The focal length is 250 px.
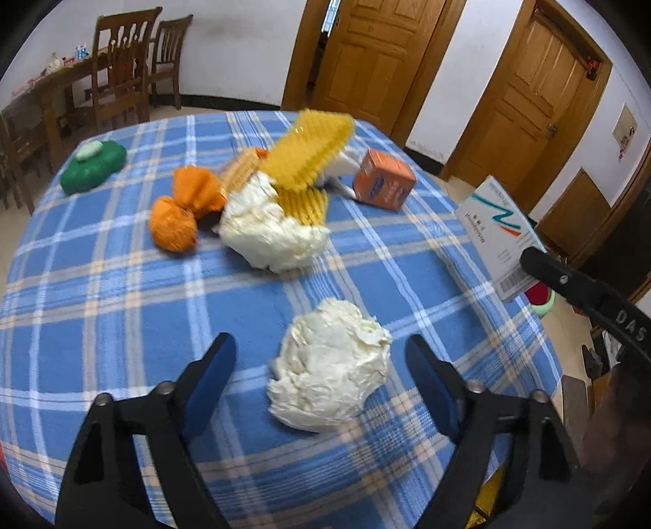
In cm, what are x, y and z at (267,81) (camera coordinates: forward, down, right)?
(146.9, -141.8, -41.7)

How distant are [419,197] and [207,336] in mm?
280

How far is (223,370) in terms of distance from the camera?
0.092m

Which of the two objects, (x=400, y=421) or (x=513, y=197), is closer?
(x=400, y=421)

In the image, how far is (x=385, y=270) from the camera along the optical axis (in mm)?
199

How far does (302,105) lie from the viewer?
6.006 ft

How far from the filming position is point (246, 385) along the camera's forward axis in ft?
0.406

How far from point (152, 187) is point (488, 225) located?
30.4cm

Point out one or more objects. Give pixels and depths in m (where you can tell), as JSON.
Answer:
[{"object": "orange box", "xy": [383, 185], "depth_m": 0.228}, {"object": "blue plaid tablecloth", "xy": [102, 285]}, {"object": "green lidded dish", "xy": [94, 167]}, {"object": "crumpled white paper wad", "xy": [332, 368], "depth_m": 0.098}, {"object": "bigger white wad", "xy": [269, 228], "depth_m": 0.143}]

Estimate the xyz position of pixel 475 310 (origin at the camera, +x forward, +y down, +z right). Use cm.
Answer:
(19.5, 3.8, 13.8)

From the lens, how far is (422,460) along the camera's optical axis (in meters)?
0.111

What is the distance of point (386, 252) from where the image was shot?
213mm

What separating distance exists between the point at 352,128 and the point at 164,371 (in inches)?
8.29

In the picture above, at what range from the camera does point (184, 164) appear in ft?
0.756

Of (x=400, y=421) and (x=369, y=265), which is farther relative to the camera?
(x=369, y=265)

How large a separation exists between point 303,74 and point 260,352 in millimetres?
2015

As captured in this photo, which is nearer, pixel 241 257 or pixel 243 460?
pixel 243 460

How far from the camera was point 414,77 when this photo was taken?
135.7 centimetres
